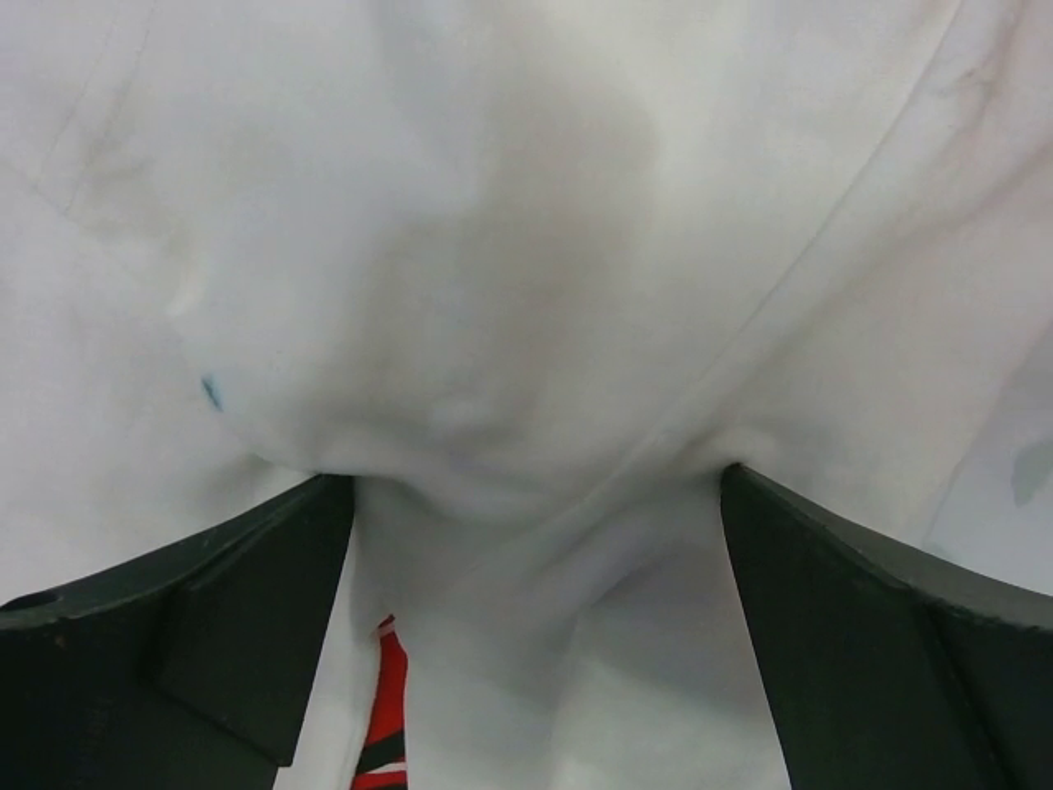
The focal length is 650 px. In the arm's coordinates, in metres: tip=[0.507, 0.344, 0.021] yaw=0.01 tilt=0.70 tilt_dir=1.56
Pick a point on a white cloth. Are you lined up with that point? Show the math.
White cloth: pixel (524, 264)
Spot straight below the gripper: (533, 483)
Gap right in the picture ≈ -0.003 m
Gap up in the picture ≈ 0.049 m
Picture right, in the arm's axes = (cos(yaw), sin(yaw)) = (cos(0.01), sin(0.01)) = (1.000, 0.010)
Picture up, in the arm's axes = (-sin(yaw), cos(yaw)) = (-0.010, 1.000)
Move = gap right × picture right + gap up × picture up = -0.003 × (1.000, 0.010) + 0.049 × (-0.010, 1.000) = (-0.003, 0.049) m
Target = tip + move = (0.507, 0.344) + (-0.003, 0.049) = (0.504, 0.393) m
Distance to move = √((-0.003)² + 0.049²) = 0.049 m
Lined up (within 0.02 m)? 0.049 ≥ 0.02, so no
